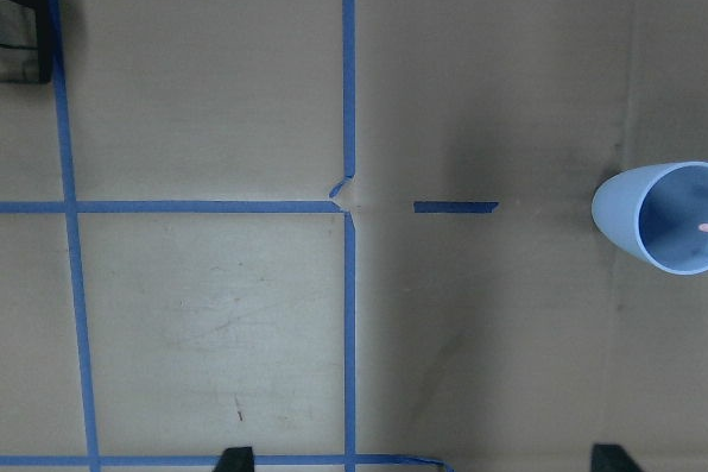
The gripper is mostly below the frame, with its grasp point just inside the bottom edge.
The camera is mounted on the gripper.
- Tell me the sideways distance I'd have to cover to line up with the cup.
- About 7 inches to the right, I think.
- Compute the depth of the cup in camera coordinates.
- 15 inches, roughly.
